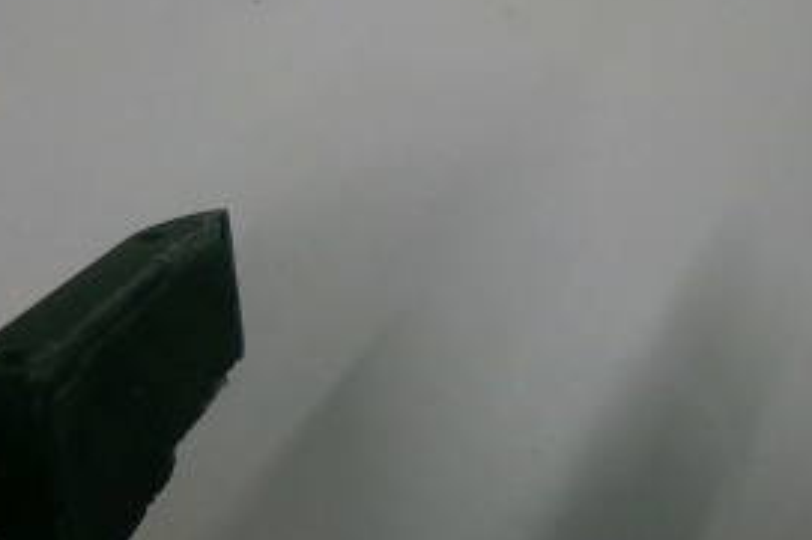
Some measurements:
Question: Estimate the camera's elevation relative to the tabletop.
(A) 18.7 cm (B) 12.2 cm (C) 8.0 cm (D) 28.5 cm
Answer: B

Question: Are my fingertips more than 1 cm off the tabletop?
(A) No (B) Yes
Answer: B

